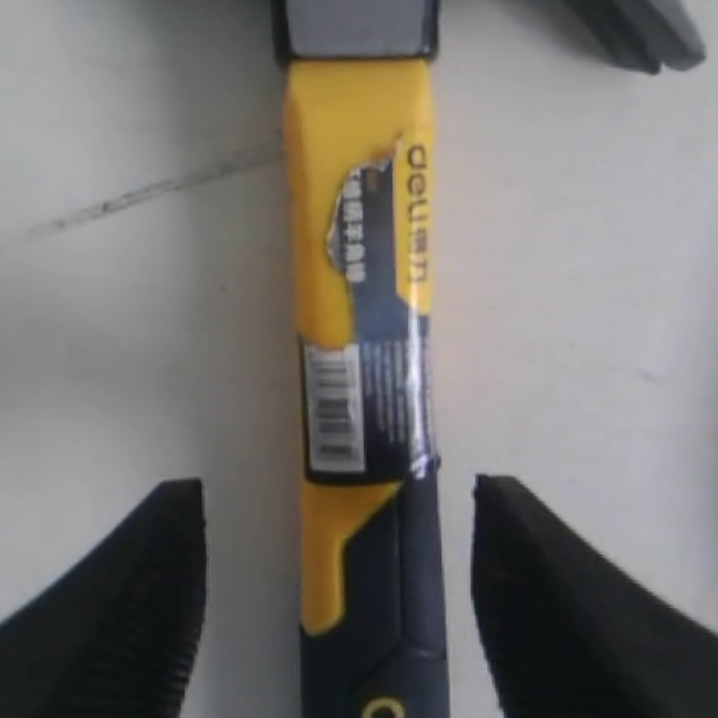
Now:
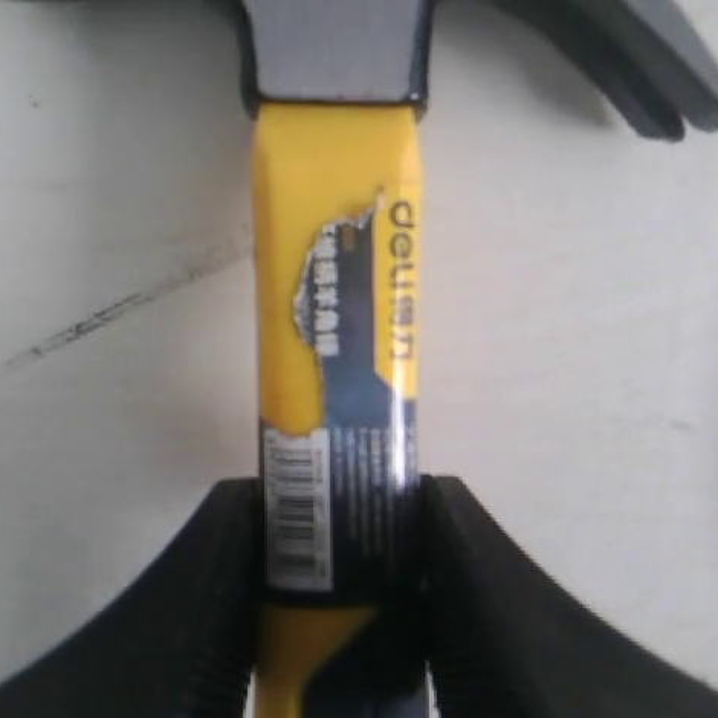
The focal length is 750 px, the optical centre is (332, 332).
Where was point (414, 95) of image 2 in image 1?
moved
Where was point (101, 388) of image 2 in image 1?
[119, 270]
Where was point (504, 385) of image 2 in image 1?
[497, 318]
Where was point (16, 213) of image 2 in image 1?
[63, 85]
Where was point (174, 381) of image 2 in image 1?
[191, 272]
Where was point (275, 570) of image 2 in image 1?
moved
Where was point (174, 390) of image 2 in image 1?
[189, 281]
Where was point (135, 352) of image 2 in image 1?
[157, 238]
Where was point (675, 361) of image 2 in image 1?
[653, 315]
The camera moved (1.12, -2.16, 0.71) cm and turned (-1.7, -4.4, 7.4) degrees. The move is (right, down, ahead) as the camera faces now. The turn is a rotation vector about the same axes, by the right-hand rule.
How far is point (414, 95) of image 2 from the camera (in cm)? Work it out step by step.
Match in image 1: it moved, so can't triangulate
Depth by eye ≈ 9.1 cm
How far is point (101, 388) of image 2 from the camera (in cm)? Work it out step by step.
Match in image 1: (119, 270)
Lens distortion: small
Corrected for the turn = (119, 270) rotated by (1.7, 4.4, -7.4) degrees = (172, 273)
Shift in y = 273 − 388 = -115 px
Pixels from centre = 273 − 332 = -59 px
Depth = (focal length × move down − pixels from centre × move ahead) / shift = (750 × (-2.16) − (-59) × 0.71) / (-115) = (-1620 − (-41.89)) / (-115) = -1578.11 / (-115) = 13.7 cm
